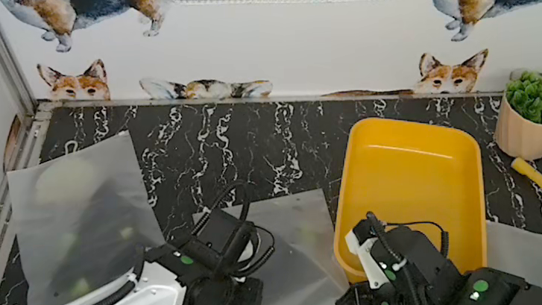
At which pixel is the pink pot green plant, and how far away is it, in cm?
(538, 112), 105.7 cm
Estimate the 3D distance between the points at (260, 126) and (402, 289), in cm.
62.0
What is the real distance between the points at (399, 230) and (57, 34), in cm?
82.2
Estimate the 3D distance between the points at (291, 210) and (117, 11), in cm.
52.0
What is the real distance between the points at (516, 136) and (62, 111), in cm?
95.8
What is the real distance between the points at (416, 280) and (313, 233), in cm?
37.5
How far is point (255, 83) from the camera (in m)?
1.255
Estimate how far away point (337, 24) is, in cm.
113.8
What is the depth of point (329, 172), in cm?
111.5
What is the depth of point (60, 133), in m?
1.198
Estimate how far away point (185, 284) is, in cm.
61.3
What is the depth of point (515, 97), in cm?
107.2
